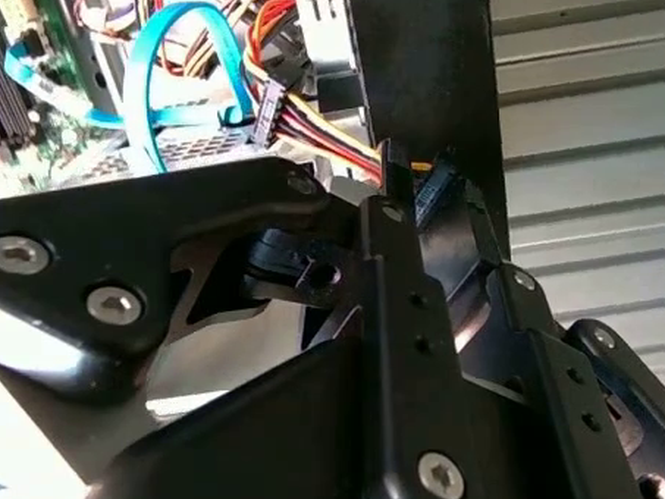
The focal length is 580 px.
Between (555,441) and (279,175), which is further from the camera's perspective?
(279,175)

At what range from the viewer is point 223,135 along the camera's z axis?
0.778 ft

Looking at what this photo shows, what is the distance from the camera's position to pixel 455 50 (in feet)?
0.483

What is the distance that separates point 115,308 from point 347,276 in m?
0.048

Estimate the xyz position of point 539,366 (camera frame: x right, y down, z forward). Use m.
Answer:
(0.034, 0.019, 0.093)

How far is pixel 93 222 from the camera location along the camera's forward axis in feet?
0.282

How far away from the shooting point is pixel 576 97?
1.058ft

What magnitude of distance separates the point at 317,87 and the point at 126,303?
0.100m

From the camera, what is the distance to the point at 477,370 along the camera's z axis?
0.113 meters

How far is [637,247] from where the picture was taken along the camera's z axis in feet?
1.204

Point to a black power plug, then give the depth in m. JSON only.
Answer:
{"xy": [429, 194], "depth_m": 0.152}

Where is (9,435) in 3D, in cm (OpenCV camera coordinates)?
(-4.0, 2.3, 7.6)

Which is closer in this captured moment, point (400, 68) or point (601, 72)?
point (400, 68)

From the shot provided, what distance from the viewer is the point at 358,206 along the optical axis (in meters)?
0.126

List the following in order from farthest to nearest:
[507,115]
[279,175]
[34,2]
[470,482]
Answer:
[507,115] > [34,2] > [279,175] > [470,482]

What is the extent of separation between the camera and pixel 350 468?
6.9 cm

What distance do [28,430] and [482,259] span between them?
90 mm

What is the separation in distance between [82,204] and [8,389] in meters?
0.028
